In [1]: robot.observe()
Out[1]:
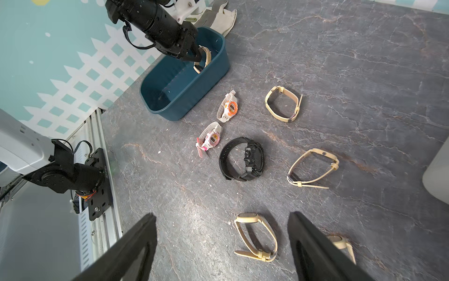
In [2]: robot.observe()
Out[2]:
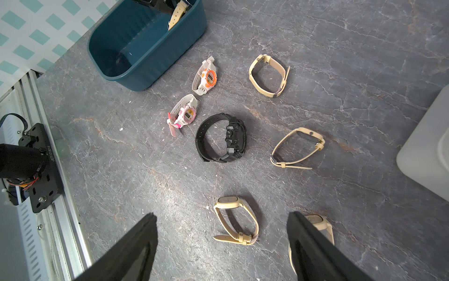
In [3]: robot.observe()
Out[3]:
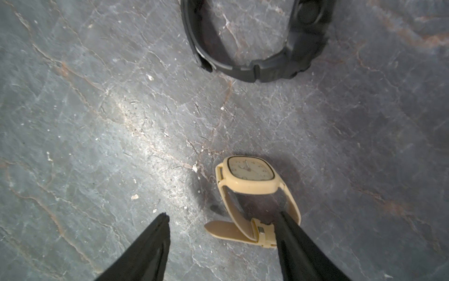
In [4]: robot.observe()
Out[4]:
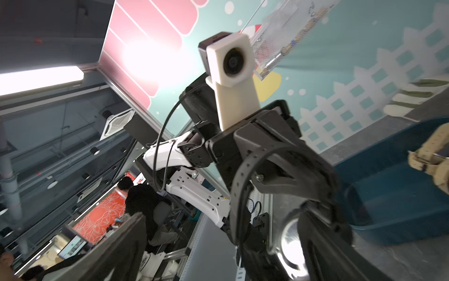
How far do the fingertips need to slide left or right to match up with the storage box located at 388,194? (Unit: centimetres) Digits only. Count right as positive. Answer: +34.1
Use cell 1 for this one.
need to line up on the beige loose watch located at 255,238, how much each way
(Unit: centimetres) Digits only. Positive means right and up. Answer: +5.3, -15.9
